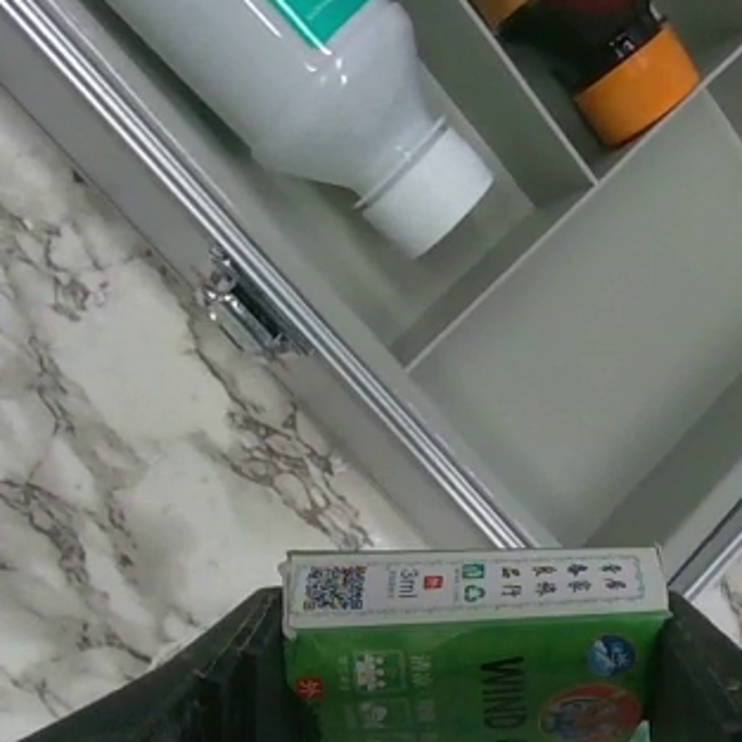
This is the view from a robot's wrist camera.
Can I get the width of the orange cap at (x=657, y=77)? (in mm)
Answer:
16 millimetres
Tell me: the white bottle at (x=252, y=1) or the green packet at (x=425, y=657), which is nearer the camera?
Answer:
The green packet
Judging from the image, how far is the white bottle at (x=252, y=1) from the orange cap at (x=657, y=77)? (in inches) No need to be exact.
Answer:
4 inches
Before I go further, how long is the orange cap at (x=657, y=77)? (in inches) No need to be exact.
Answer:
1 inch
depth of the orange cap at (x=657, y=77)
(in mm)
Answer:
223 millimetres
